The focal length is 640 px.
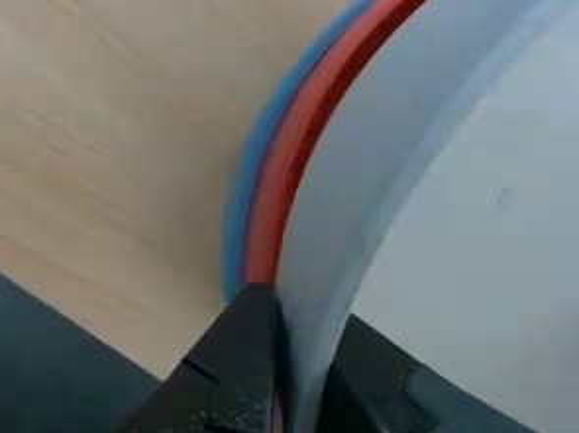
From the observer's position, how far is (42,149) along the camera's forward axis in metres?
0.19

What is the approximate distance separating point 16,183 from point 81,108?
0.099 ft

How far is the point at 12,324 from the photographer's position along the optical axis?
0.33 metres

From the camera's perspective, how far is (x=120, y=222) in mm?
200

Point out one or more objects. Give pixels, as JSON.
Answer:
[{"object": "red bowl", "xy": [318, 93]}]

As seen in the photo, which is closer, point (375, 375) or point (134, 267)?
point (375, 375)

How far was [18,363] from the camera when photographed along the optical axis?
329 mm

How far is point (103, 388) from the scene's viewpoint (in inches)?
13.63

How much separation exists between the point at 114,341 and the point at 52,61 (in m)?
0.09

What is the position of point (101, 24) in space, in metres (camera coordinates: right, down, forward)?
(-0.058, -0.059, 0.192)

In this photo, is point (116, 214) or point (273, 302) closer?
point (273, 302)

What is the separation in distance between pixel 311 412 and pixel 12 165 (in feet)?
0.46

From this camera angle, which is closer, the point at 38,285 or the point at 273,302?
the point at 273,302

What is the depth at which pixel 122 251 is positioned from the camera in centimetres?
20.1

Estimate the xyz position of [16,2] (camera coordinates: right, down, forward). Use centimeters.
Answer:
(-8.1, -6.4, 18.3)

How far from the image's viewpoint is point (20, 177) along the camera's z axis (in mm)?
188

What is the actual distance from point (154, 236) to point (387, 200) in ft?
0.46

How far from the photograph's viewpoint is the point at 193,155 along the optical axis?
0.21m
